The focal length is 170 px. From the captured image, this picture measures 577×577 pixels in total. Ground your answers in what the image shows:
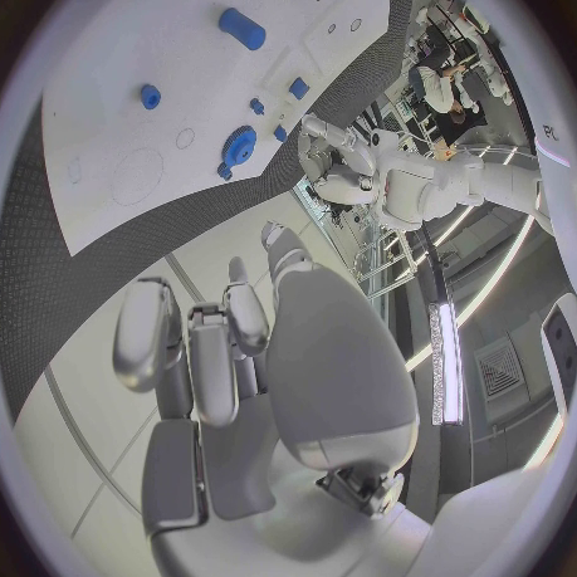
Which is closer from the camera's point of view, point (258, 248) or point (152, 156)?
point (152, 156)

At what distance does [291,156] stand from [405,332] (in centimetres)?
264.4

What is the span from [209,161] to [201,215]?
143 millimetres

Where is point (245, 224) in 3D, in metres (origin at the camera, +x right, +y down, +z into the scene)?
(-0.307, -0.370, 1.166)

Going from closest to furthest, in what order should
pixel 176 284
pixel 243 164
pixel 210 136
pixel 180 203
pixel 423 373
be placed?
pixel 210 136, pixel 180 203, pixel 243 164, pixel 176 284, pixel 423 373

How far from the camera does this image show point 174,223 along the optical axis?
0.264m

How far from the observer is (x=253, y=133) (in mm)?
222

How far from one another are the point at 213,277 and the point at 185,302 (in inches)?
8.41

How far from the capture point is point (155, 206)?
188 millimetres

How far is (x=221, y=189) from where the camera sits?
32.2 centimetres

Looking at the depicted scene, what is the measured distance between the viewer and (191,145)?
16.2 centimetres

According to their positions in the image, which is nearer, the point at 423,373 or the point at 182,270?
the point at 182,270

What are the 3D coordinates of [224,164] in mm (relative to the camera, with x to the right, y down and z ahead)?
(-106, -166, 242)

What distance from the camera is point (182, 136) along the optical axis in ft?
0.463

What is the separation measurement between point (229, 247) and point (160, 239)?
86.4 cm

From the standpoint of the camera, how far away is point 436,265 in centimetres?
56.8

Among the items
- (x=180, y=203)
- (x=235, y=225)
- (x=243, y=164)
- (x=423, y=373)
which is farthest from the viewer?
(x=423, y=373)

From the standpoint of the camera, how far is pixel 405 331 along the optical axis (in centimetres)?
221.5

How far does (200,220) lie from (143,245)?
14.8 centimetres

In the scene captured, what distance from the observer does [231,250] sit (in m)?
1.098

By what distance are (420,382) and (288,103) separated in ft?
8.780

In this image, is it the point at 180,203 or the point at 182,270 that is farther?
the point at 182,270

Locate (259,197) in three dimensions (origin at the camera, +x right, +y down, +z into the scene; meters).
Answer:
(-0.102, -0.257, 0.564)
